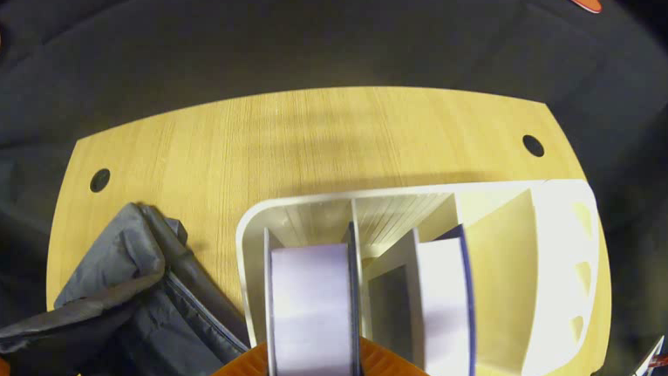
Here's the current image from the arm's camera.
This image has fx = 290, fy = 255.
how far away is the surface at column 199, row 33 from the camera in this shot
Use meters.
0.316 m.
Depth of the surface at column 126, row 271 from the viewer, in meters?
0.280 m.
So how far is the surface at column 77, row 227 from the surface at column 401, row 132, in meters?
0.634 m.
